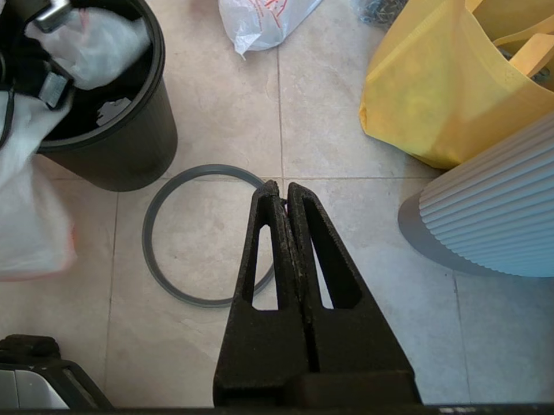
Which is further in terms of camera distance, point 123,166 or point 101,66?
point 123,166

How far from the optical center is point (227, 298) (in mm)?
646

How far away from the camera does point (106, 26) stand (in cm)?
42.8

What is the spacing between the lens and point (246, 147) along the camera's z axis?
0.705 metres

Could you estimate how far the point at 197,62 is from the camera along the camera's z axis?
2.410ft

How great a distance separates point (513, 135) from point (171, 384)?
60.2 cm

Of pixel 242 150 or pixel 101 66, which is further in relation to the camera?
pixel 242 150

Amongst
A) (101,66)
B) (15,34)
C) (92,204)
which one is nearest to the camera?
(15,34)

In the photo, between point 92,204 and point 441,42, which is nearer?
point 441,42

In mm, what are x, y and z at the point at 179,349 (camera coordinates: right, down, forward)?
(-164, 238, 616)

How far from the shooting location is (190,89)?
0.723 meters

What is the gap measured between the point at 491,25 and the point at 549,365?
571 millimetres

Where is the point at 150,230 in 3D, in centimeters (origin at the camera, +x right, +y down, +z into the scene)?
(-22.6, 4.0, 65.2)

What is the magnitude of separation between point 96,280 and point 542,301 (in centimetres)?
79.3

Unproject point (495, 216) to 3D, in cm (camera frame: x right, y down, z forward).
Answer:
(26.2, 1.1, 45.8)

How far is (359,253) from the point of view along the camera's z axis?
26.77 inches

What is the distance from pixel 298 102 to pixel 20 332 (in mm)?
643

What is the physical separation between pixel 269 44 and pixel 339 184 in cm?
30.2

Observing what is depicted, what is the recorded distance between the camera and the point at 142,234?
64.9 cm

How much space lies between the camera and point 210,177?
2.257 ft

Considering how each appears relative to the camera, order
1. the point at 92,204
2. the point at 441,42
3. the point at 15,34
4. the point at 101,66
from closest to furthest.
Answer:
1. the point at 15,34
2. the point at 101,66
3. the point at 441,42
4. the point at 92,204

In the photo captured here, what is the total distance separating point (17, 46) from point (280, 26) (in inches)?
19.10

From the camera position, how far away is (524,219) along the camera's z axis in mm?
426
